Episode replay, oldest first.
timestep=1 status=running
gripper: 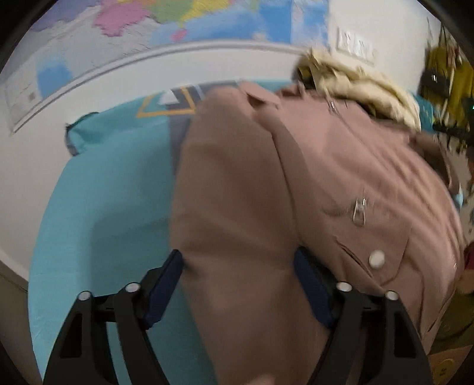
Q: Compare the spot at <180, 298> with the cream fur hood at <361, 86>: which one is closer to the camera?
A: The spot at <180, 298>
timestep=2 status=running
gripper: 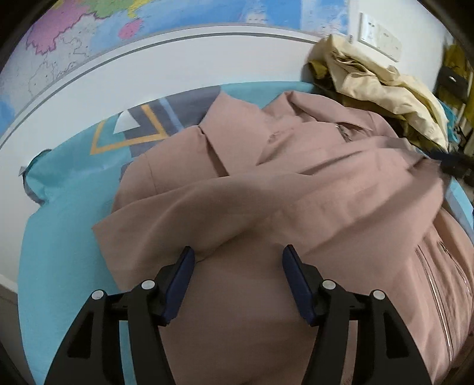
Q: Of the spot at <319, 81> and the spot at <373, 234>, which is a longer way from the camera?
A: The spot at <319, 81>
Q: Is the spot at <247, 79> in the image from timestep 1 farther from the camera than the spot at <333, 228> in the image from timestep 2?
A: Yes
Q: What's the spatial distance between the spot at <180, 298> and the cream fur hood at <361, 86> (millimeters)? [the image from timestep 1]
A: Around 512mm
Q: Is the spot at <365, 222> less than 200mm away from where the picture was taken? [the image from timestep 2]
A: Yes
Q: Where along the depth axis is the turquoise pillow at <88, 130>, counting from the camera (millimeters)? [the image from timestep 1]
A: Around 278mm
